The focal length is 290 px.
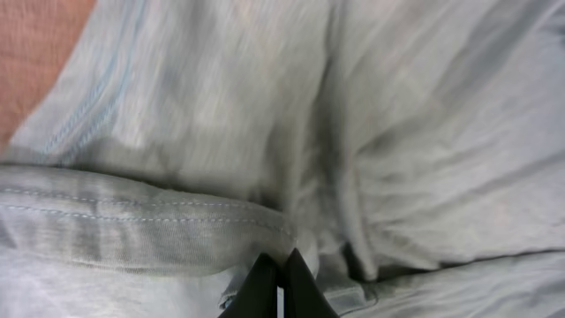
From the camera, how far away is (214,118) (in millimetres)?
127

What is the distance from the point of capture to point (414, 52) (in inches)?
5.76

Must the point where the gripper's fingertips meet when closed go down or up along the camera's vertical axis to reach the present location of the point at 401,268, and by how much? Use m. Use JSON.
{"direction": "down", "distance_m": 0.042}

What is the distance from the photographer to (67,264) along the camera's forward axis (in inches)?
4.92

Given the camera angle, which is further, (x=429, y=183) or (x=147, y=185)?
(x=429, y=183)

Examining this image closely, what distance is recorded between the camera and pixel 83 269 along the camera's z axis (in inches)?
5.02

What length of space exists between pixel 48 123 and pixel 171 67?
51 millimetres

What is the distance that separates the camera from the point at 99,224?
123mm

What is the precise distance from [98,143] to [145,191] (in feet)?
0.089

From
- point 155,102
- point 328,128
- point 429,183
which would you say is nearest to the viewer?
point 155,102

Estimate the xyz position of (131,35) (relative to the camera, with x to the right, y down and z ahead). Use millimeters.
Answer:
(-57, -46, 106)

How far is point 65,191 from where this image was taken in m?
0.116

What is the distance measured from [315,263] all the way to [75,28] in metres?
0.161

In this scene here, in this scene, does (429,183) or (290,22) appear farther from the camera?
(429,183)

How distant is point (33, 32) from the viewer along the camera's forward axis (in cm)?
9.9

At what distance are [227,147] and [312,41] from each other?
6.2 centimetres

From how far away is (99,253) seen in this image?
12.7 cm

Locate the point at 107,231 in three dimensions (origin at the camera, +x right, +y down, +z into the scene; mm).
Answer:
(-77, 32, 124)

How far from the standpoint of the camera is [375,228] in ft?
0.580

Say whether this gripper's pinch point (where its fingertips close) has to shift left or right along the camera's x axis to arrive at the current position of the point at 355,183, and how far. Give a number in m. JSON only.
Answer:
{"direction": "right", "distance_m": 0.041}

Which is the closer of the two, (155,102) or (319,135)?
(155,102)

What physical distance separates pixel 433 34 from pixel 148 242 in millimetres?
173

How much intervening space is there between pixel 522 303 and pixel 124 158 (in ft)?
1.131

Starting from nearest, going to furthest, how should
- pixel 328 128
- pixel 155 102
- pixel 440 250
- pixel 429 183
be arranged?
pixel 155 102, pixel 328 128, pixel 429 183, pixel 440 250

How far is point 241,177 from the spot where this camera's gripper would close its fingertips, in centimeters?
5.5

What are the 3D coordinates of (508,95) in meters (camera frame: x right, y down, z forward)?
(0.142, -0.040, 0.179)

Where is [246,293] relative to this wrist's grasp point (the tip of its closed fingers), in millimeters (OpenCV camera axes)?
(-7, -4, -31)
